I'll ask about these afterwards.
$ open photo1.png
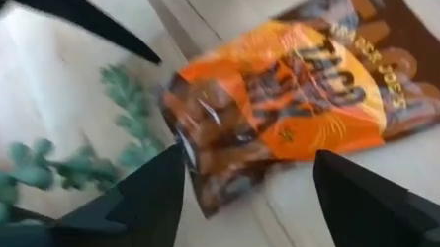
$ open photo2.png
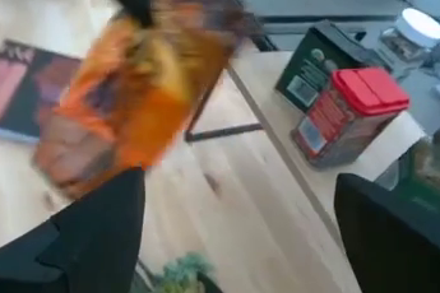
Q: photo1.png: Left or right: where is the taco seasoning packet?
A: Right.
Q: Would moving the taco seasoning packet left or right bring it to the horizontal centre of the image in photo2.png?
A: Right.
